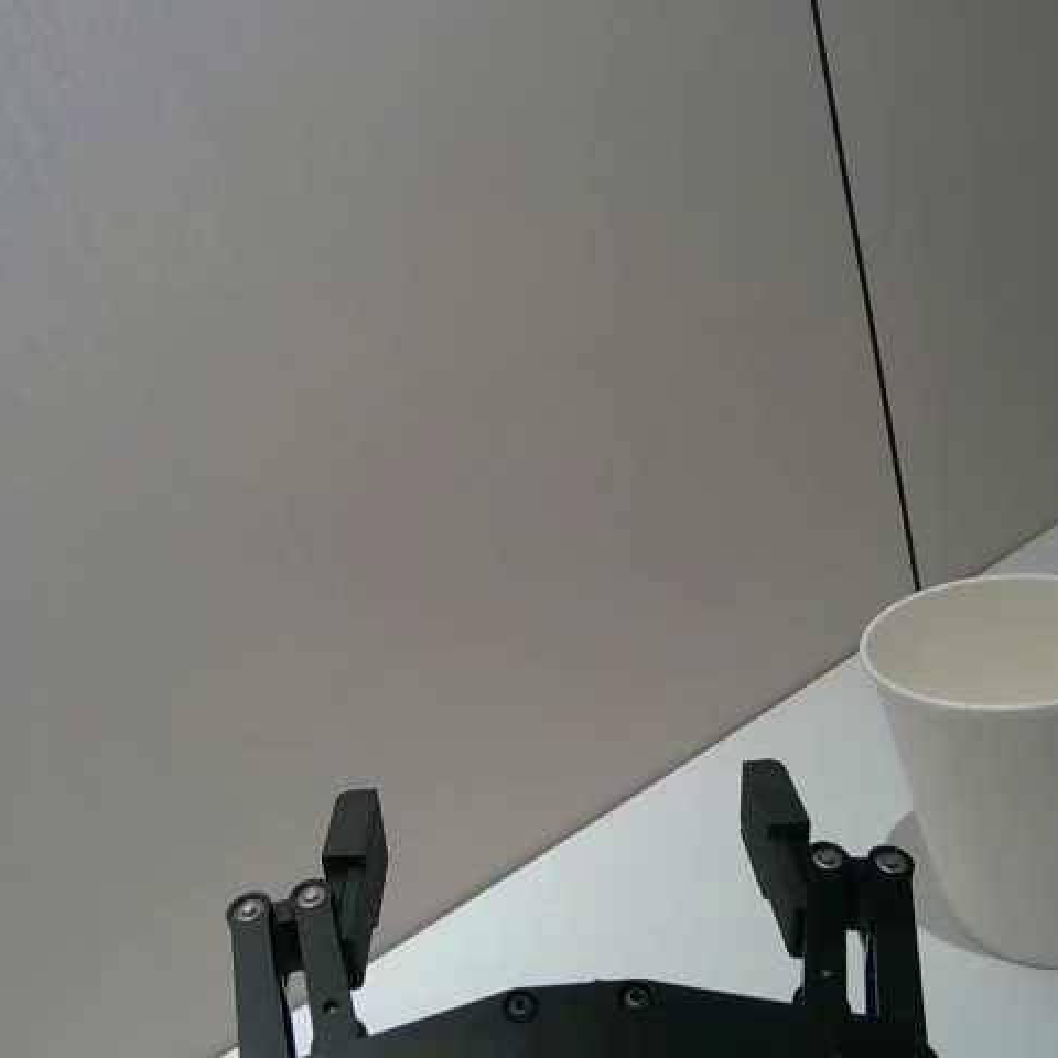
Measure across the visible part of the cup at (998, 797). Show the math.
Actual span ≈ 12.2 cm
Opposite edges: (986, 946), (1017, 577)
Apparent span = √((1017 - 986)² + (946 - 577)²) = 370 px
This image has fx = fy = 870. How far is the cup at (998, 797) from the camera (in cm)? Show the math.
Depth = focal length × actual span / apparent span = 870 × 12.2 / 370 = 28.7 cm
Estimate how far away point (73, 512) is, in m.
0.302
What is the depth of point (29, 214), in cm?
28.5
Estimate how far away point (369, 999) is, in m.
0.352
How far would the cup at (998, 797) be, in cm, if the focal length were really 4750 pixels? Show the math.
Depth = focal length × actual span / apparent span = 4750 × 12.2 / 370 = 156.6 cm
